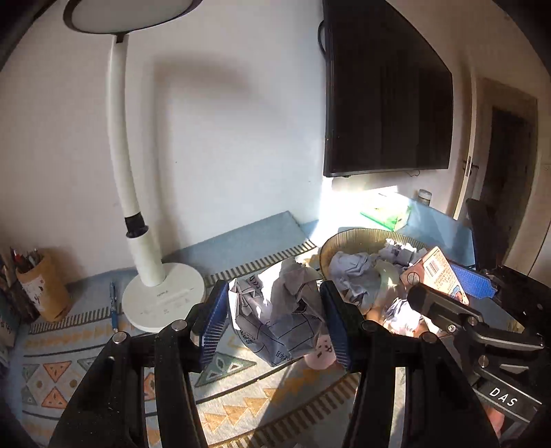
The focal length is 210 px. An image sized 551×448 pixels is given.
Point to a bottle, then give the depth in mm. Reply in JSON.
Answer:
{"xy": [424, 197], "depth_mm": 789}

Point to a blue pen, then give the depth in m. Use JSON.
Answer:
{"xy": [114, 306], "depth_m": 0.278}

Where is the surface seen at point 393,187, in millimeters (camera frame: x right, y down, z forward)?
(478, -170, 734)

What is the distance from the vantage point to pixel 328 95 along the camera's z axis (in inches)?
12.75

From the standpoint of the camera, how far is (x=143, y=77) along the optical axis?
9.16 inches

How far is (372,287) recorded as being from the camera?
245mm

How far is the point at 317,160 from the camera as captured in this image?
49.6 cm

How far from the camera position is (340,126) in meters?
0.356

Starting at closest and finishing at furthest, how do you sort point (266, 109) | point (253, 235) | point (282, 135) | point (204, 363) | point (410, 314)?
point (204, 363) → point (410, 314) → point (266, 109) → point (282, 135) → point (253, 235)

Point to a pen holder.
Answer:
[41, 286]

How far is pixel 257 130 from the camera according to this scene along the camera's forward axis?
387 millimetres

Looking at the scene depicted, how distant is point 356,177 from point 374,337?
1.986 feet

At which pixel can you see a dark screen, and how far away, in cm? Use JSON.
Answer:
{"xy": [385, 90], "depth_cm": 37.1}

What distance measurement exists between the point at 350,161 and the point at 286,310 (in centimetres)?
38.9

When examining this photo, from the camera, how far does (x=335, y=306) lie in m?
0.091

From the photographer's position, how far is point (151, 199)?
1.114ft

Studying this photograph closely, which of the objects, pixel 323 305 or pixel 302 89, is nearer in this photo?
pixel 323 305

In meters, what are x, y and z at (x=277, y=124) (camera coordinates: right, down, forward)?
(0.009, -0.219, 0.403)

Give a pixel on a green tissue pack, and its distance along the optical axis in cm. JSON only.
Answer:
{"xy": [389, 214], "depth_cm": 52.5}

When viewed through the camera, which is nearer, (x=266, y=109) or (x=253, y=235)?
(x=266, y=109)

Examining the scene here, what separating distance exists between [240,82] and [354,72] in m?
0.226

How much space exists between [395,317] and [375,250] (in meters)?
0.210

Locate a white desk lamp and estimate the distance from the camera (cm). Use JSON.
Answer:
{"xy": [161, 296], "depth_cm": 30.5}
